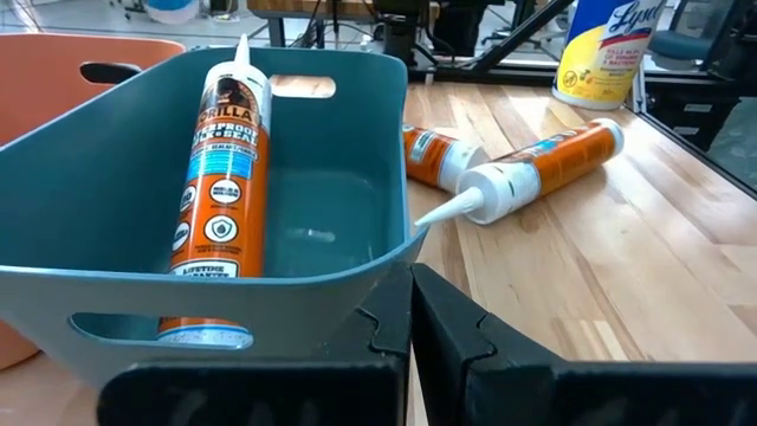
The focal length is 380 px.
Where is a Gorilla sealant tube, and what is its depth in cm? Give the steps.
Position in the image: (500, 185)
Edges: (507, 154), (530, 201)
Apparent span = √((530 − 507)² + (201 − 154)²) = 52 px
Real span ≈ 5.0 cm
Distance from the camera = focal length × real span ÷ apparent span = 380 × 5.0 ÷ 52 = 36.5 cm
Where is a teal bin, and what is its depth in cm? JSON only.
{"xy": [92, 172], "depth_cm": 21.9}
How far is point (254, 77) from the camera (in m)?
0.289
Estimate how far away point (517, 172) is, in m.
0.354
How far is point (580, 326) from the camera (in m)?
0.263
